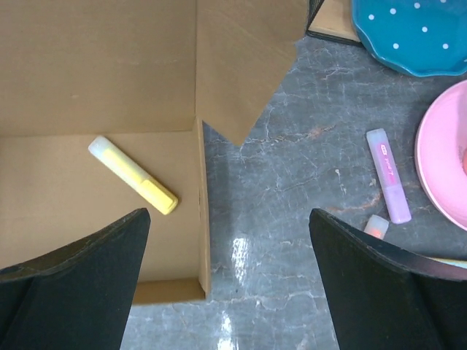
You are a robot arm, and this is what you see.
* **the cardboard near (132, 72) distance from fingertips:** 132 millimeters.
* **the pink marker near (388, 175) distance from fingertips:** 274 millimeters.
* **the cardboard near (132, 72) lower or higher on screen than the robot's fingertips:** Higher.
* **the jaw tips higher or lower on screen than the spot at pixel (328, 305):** Higher.
